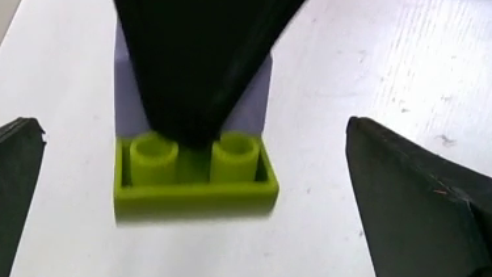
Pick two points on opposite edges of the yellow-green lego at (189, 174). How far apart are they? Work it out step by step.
Physical size ≈ 3.2 cm
Endpoints: (116, 174), (273, 174)
Apparent size = 273 − 116 = 157 px
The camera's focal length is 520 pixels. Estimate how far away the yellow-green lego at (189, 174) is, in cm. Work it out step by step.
Depth = focal length × physical size / apparent size = 520 × 3.2 / 157 = 10.6 cm
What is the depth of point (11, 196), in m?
0.130
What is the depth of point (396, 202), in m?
0.111
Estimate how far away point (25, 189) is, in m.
0.139
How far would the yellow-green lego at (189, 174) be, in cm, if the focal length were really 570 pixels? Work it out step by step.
Depth = focal length × physical size / apparent size = 570 × 3.2 / 157 = 11.6 cm
